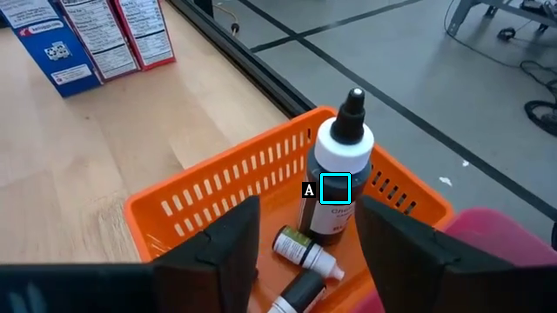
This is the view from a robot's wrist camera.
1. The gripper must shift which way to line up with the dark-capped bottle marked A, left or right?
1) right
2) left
1
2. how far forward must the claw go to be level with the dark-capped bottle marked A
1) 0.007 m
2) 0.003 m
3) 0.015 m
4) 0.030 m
4
